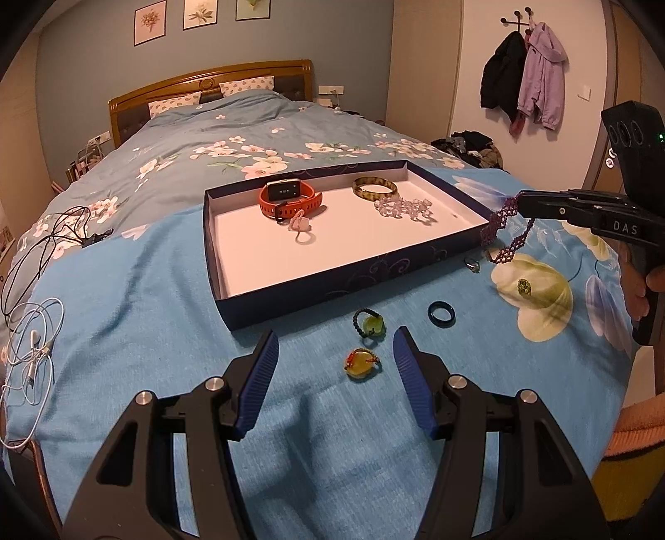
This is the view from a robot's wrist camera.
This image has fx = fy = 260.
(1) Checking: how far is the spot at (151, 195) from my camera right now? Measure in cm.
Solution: approximately 42.6 cm
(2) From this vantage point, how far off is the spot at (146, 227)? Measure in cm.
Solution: approximately 25.4 cm
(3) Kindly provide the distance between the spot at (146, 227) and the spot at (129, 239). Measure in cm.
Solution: approximately 2.8 cm
